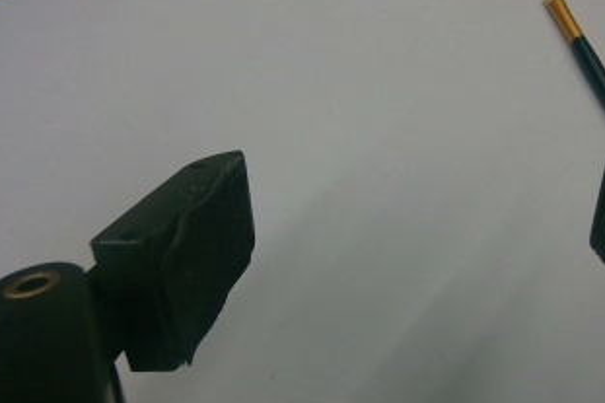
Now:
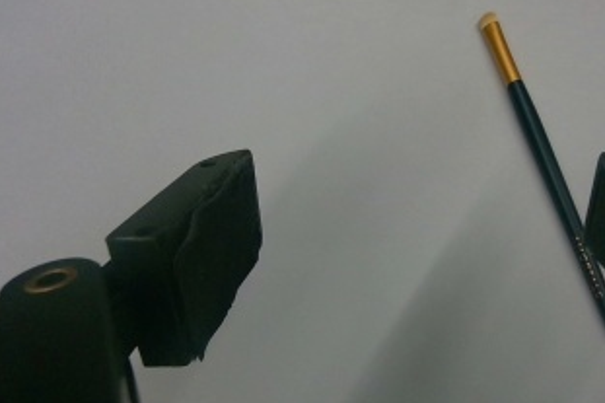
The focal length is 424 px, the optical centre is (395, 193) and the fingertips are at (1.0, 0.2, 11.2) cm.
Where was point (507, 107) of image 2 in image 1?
[571, 61]
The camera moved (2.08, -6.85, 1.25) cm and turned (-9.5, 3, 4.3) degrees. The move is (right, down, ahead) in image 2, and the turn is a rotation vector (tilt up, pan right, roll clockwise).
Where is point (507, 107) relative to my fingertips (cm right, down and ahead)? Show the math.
Match in image 1: (571, 61)
Lens distortion: small
Corrected for the turn = (571, 61) rotated by (9.5, -3, -4.3) degrees = (543, -30)
Shift in y = -30 - 107 = -137 px
Pixels from centre = -30 - 193 = -223 px
Depth = (focal length * move down - pixels from centre * move ahead) / shift = (424 * (-6.85) - (-223) * 1.25) / (-137) = (-2904.4 - (-278.75)) / (-137) = -2625.65 / (-137) = 19.2 cm
Right of the camera = (x - centre x) * depth / focal length = (507 - 395) * 19.2 / 424 = 5.1 cm
Down from the camera = (y - centre y) * depth / focal length = (107 - 193) * 19.2 / 424 = -3.9 cm
From the fingertips = (right, down, depth) - fingertips = (5.1, -3.9, 19.2) - (1.0, 0.2, 11.2) = (4.1, -4.1, 8.0) cm
Is that point where the fingertips would close? no
